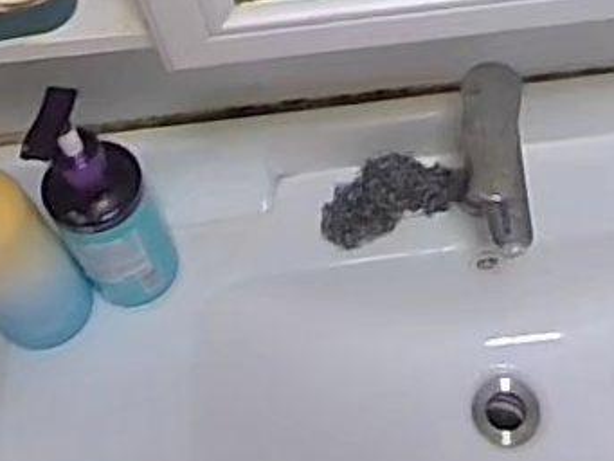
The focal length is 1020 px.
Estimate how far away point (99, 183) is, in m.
0.69
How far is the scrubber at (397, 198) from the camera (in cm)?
83.6
